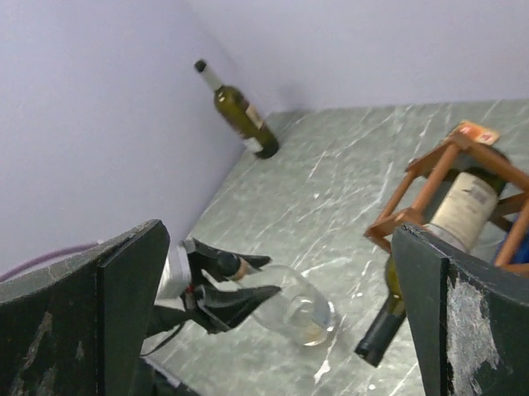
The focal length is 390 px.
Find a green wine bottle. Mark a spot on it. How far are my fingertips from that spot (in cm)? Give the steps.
Where the fingertips would meet: at (278, 232), depth ≈ 14.9 cm
Green wine bottle: at (235, 107), depth ≈ 90.9 cm
Ahead = object depth - fingertip depth = 90.9 - 14.9 = 76.0 cm
Right of the fingertips ≈ -13.1 cm
Down from the fingertips ≈ -19.3 cm
Distance = √(ahead² + right² + down²) = √(76.0² + (-13.1)² + (-19.3)²) = 79.5 cm
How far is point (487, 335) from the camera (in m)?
0.077
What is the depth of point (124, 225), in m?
0.881
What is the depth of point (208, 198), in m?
1.048
